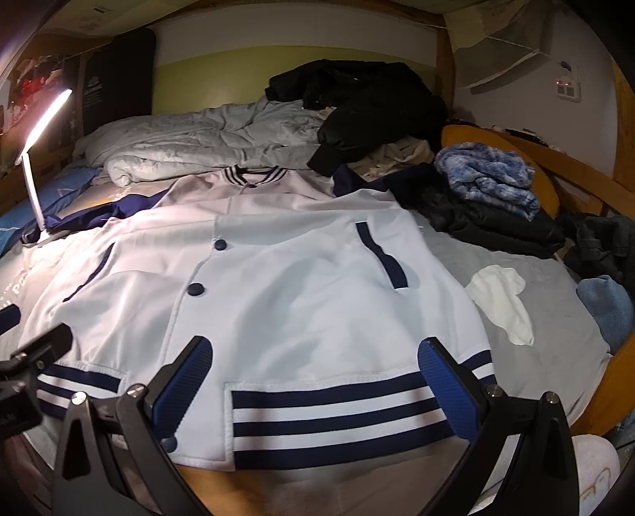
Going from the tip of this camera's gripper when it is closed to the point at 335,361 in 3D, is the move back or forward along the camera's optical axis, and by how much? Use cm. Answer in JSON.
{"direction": "forward", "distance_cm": 5.1}

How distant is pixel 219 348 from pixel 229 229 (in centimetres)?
19.4

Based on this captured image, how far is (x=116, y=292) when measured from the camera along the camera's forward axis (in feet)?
0.713

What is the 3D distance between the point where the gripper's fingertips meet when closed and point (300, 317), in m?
0.086

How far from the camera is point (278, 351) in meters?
0.185

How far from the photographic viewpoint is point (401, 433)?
0.133m

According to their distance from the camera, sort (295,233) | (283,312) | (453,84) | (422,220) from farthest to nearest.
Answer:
(453,84), (422,220), (295,233), (283,312)

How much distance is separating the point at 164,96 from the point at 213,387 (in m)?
1.339

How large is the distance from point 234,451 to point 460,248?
14.72 inches

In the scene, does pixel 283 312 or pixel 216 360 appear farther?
pixel 283 312

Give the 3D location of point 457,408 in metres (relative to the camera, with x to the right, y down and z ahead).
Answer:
(0.053, 0.052, 0.067)

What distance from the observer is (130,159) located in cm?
62.8

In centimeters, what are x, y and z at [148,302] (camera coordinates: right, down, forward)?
(-16.9, 3.6, 20.4)

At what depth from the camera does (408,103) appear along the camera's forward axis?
0.659m

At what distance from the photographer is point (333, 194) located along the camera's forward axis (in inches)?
20.47

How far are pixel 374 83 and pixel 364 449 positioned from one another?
957mm

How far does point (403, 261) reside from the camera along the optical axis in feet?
0.881

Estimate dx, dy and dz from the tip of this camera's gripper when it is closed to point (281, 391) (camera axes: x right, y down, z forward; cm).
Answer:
(-2.5, 5.4, 3.0)

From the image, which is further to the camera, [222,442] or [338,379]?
[338,379]

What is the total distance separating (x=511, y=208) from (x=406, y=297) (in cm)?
28.3

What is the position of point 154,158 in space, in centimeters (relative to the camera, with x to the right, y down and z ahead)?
(-56.2, -38.0, 65.4)

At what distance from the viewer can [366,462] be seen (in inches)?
4.79

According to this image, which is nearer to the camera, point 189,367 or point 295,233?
point 189,367

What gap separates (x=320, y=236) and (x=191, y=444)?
11.31 inches

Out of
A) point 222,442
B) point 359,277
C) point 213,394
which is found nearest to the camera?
point 222,442

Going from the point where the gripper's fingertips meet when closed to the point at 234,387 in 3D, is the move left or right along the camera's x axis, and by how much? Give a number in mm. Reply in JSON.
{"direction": "left", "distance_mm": 60}

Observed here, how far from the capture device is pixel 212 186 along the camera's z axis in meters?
0.576
